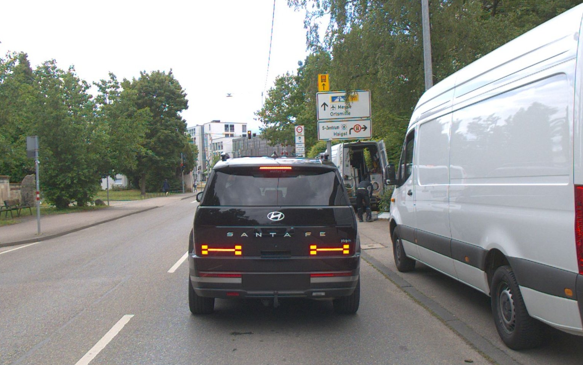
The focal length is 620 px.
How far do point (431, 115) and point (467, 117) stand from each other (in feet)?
4.65

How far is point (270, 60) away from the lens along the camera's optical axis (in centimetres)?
2617

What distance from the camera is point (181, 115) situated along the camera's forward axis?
60897mm

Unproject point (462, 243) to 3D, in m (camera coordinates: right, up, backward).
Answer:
(1.82, -0.62, -6.62)

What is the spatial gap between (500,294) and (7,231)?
18.7 m

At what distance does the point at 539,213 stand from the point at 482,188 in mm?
1141

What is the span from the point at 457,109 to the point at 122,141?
31.0 metres

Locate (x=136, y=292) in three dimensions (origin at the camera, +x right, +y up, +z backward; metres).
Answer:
(-2.08, -1.40, -8.22)

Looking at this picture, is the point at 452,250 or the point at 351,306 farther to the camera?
the point at 452,250

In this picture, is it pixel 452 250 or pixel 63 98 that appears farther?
pixel 63 98

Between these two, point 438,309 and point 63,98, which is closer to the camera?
point 438,309

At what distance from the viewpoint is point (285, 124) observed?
6336 cm

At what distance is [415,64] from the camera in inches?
775

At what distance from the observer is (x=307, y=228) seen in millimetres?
6071

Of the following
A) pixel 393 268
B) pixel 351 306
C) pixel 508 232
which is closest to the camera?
pixel 508 232

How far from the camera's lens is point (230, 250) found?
610cm

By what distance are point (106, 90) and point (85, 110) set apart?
64.5 inches

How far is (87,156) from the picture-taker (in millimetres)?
32342

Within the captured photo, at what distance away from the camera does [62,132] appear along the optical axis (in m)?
31.2

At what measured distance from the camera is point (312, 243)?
6031 mm

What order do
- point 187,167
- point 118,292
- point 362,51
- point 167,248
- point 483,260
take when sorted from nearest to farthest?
point 483,260 → point 118,292 → point 167,248 → point 362,51 → point 187,167

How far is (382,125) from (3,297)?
18.3 meters

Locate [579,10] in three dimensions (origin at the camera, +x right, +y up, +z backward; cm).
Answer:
(205, 117, -442)
